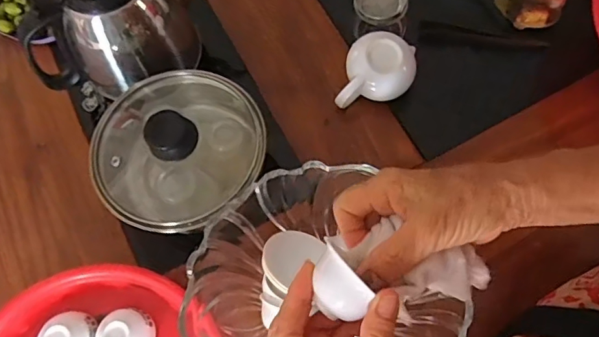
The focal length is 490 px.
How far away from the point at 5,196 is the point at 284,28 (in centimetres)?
37.3

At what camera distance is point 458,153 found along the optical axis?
531mm

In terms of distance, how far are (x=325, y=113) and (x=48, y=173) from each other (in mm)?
319

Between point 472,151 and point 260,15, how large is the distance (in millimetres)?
319

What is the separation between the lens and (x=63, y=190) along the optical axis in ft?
1.86

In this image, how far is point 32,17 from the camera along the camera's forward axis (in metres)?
0.48

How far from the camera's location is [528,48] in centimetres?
57.5

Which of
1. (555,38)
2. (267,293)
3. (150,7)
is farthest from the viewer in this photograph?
(555,38)

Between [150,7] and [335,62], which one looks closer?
[150,7]

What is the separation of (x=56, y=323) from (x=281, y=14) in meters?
0.42

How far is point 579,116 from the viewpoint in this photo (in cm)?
53.0

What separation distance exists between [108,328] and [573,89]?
1.825 feet

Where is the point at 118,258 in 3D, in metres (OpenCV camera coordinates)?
(-0.188, 0.095, 0.535)

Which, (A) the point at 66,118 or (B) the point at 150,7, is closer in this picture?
(B) the point at 150,7

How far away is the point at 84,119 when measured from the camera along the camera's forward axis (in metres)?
0.60

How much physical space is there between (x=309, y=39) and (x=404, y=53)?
127 mm

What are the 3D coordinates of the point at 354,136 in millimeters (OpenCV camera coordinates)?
(66, -38, 563)

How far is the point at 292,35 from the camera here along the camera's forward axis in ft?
2.00

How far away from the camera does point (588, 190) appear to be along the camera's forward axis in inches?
11.65

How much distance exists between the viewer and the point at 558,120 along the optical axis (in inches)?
21.02

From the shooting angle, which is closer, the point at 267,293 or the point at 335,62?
the point at 267,293

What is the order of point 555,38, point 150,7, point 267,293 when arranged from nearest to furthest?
point 267,293 → point 150,7 → point 555,38

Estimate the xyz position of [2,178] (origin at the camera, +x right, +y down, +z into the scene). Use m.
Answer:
(-0.331, 0.011, 0.584)
